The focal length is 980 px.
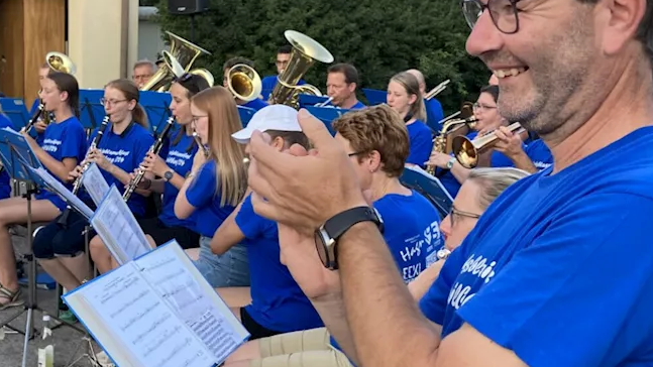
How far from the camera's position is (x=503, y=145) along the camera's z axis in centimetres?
625

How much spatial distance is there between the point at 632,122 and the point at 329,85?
25.9 feet

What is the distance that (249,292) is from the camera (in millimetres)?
4888

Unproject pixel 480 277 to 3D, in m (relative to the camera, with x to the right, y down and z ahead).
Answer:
(0.22, 0.13, 1.43)

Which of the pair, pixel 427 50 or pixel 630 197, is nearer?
pixel 630 197

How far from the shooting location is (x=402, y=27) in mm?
16406

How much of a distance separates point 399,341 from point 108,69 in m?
14.4

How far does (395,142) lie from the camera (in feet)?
12.9

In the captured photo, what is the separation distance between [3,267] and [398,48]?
10718mm

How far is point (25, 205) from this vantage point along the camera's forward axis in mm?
6771

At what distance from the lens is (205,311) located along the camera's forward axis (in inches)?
125

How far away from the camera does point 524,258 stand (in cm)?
130

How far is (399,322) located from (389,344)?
3cm

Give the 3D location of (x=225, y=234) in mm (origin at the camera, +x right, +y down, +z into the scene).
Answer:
(-444, 224, 4279)

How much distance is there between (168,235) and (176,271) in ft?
10.2

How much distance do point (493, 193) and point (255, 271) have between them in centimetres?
113

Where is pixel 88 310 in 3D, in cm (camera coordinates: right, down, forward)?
(-70, 37, 281)

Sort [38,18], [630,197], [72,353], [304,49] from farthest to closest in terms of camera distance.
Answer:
[38,18] > [304,49] > [72,353] > [630,197]

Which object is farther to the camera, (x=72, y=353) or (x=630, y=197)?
(x=72, y=353)

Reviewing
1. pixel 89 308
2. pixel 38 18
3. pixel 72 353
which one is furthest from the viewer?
pixel 38 18

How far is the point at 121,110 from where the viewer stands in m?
6.78

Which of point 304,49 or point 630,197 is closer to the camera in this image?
point 630,197

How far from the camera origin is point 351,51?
52.3 feet
